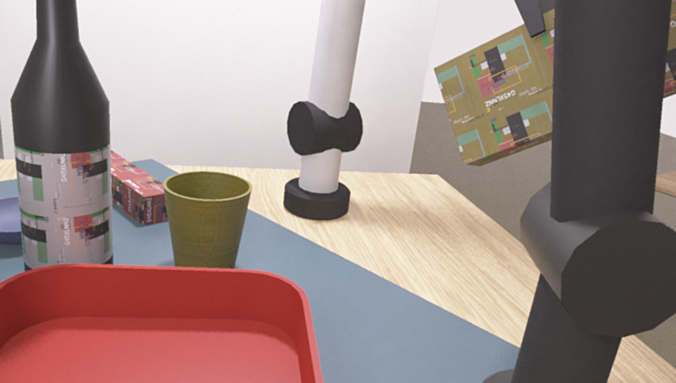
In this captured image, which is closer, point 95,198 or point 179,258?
point 95,198

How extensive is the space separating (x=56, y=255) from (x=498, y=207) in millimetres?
2506

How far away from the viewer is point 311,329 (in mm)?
429

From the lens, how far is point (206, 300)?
50.7cm

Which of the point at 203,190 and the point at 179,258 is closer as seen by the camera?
the point at 179,258

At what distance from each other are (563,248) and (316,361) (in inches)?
7.24

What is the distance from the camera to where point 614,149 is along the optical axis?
1.008 ft

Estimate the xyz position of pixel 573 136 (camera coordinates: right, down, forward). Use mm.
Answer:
(135, -31, 318)

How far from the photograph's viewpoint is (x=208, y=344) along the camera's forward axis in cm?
47.8

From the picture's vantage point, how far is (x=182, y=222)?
0.551 m

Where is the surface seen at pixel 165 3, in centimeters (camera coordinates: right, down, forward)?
(-30.5, -33.1, 97.7)

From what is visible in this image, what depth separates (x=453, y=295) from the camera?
0.616 meters

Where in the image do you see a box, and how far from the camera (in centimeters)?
(137, 192), 68.6 centimeters

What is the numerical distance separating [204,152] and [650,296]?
895mm

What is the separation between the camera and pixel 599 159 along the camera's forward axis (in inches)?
12.27

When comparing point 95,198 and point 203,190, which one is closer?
point 95,198

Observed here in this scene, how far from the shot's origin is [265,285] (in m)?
0.506

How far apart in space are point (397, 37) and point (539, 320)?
0.828m
